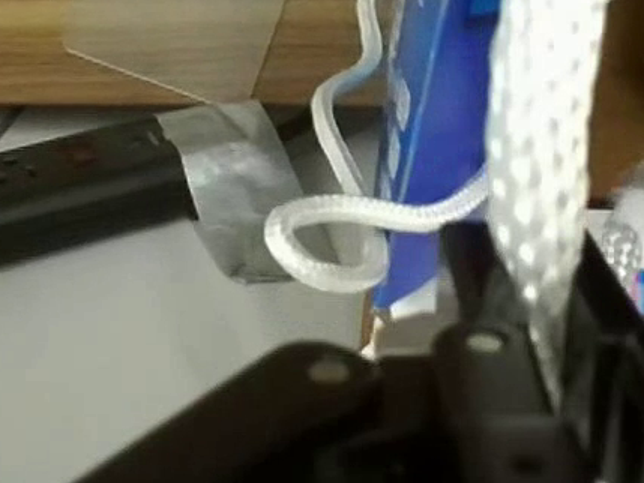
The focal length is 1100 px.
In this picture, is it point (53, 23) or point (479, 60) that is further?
point (53, 23)

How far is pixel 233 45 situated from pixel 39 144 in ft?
0.32

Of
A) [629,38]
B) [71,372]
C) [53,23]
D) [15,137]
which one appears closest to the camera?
[71,372]

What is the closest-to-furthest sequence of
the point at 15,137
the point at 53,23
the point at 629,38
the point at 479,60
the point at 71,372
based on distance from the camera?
the point at 479,60 < the point at 71,372 < the point at 629,38 < the point at 53,23 < the point at 15,137

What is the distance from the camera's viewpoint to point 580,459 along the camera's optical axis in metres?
0.10

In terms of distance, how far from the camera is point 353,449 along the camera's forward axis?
4.72 inches

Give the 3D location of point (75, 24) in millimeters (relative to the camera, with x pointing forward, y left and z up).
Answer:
(508, 115, 102)

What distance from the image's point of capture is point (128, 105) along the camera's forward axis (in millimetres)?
529

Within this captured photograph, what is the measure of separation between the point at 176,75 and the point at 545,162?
38.5 cm

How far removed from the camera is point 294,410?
0.11 meters

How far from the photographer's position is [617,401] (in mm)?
140

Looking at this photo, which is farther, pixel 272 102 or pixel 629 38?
pixel 272 102

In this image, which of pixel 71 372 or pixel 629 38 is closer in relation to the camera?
pixel 71 372

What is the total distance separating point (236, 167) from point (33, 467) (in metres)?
0.16

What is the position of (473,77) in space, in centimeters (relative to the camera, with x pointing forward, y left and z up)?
(26.6, -3.7, 4.0)

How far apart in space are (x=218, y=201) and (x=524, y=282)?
0.33m

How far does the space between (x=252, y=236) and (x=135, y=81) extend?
10.9 cm

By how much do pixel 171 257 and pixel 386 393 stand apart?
34.9cm

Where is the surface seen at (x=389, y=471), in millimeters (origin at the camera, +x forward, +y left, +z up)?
(123, -7, -25)

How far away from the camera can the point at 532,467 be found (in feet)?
0.33

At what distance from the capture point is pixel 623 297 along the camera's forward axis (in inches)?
5.68

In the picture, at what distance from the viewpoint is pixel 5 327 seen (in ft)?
1.42

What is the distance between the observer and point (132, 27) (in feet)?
1.66
